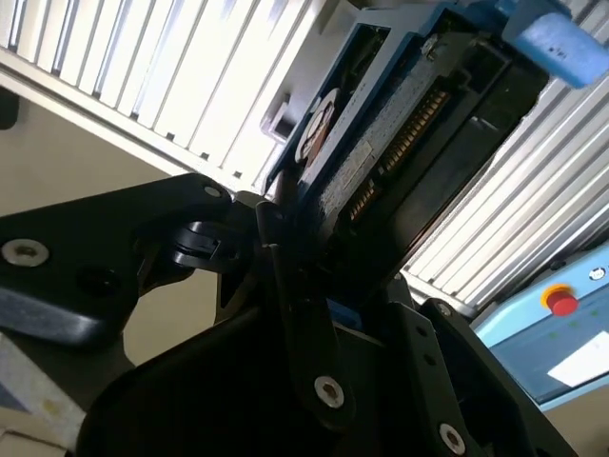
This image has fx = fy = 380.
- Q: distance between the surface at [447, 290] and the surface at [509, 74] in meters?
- Roughly 0.447 m.
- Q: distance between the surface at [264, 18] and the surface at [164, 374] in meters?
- Roughly 0.356 m.
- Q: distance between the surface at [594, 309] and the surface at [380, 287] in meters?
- Roughly 0.494 m.
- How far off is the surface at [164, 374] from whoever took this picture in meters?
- Roughly 0.061 m.
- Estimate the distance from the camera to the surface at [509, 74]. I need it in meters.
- Roughly 0.081 m.
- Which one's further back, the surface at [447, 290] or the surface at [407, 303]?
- The surface at [447, 290].
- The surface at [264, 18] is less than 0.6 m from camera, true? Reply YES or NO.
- YES.
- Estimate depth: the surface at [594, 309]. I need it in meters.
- Roughly 0.459 m.
